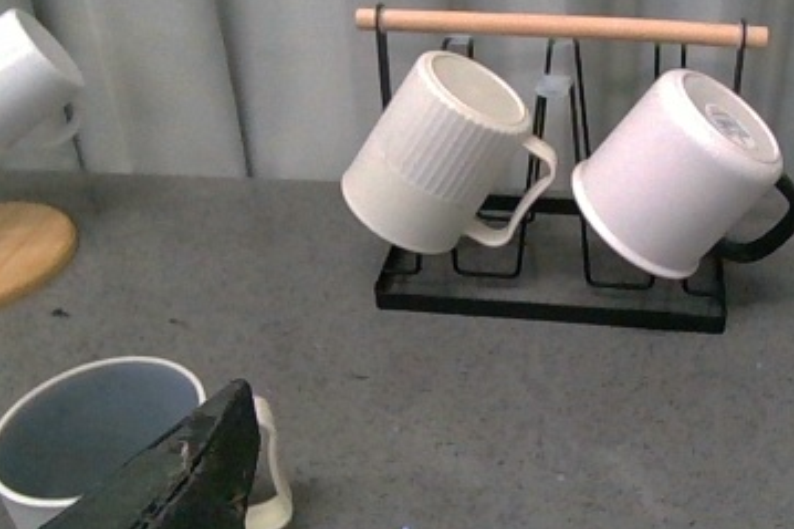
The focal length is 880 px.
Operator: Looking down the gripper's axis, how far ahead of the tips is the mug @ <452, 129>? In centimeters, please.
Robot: 36.3 centimetres
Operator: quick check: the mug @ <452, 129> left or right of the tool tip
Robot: Left
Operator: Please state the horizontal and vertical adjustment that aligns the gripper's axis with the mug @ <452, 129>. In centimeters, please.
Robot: 5.2 centimetres to the left, then 13.6 centimetres down
